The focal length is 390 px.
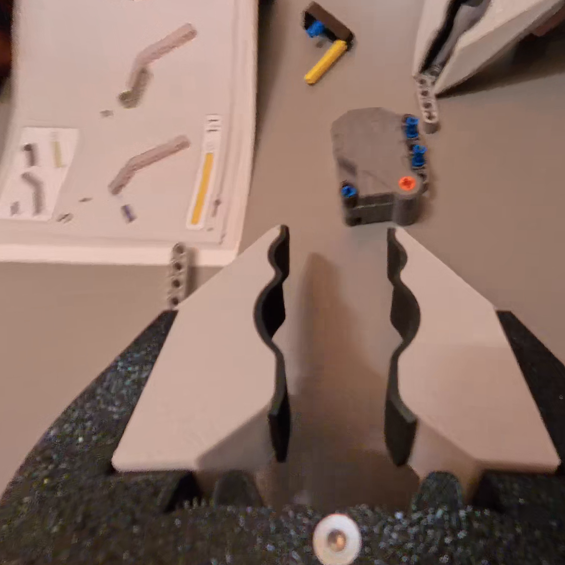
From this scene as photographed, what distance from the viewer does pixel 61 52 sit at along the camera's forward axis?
0.735 ft

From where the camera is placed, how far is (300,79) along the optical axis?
21.4cm

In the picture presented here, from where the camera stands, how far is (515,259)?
0.155m

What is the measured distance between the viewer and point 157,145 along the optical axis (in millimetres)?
210

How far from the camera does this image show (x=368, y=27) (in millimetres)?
218

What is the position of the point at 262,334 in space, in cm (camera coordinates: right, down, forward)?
(-0.3, 1.2, 9.1)

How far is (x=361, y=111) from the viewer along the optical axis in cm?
16.9

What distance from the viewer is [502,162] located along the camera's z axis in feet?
0.563

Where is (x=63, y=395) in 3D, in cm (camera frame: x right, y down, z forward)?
(-8.7, 4.6, 17.8)

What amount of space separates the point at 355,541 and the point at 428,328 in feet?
0.157

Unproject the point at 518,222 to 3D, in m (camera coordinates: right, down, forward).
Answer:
(0.107, -0.027, 0.160)

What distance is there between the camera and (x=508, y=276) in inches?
6.03

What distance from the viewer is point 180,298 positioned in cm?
17.3
